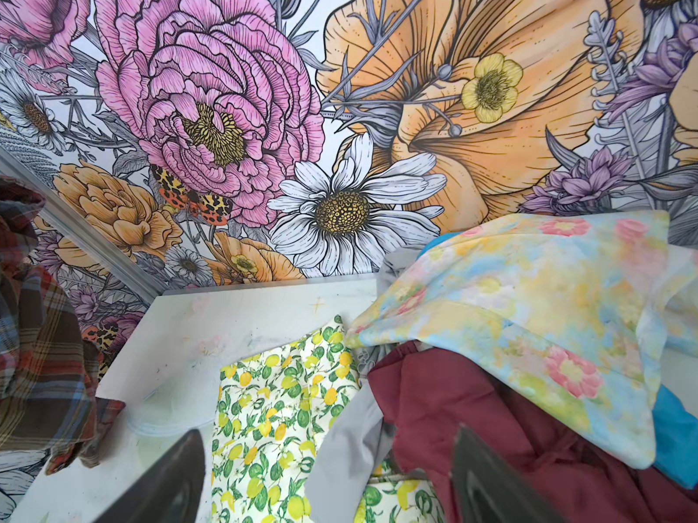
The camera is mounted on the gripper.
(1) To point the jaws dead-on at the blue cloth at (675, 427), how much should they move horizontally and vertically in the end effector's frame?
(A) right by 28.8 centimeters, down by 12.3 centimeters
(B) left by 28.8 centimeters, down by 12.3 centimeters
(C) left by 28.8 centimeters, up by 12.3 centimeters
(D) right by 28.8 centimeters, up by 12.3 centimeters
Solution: (A) right by 28.8 centimeters, down by 12.3 centimeters
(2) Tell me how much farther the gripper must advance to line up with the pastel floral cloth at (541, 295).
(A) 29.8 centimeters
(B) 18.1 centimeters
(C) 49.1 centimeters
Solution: (B) 18.1 centimeters
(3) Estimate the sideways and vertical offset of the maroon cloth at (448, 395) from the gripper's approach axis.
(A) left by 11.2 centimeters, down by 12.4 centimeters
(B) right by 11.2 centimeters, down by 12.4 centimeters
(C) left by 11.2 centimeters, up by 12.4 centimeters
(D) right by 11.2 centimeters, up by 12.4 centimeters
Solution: (B) right by 11.2 centimeters, down by 12.4 centimeters
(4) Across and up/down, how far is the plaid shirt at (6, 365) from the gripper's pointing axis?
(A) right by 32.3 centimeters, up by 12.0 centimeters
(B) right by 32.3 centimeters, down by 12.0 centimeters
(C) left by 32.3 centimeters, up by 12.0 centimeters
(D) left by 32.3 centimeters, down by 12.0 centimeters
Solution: (D) left by 32.3 centimeters, down by 12.0 centimeters
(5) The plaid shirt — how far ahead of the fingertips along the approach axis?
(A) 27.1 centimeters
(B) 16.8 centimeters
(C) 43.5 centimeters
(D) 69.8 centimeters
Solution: (B) 16.8 centimeters
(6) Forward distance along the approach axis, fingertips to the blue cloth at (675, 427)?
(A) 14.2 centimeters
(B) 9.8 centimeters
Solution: (B) 9.8 centimeters
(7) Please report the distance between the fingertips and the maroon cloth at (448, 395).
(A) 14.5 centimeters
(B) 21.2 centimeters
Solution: (B) 21.2 centimeters
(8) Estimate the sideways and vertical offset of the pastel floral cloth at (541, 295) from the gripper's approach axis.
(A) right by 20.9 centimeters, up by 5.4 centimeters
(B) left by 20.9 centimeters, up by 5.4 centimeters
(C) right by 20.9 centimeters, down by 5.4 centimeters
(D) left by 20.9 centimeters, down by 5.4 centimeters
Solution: (C) right by 20.9 centimeters, down by 5.4 centimeters
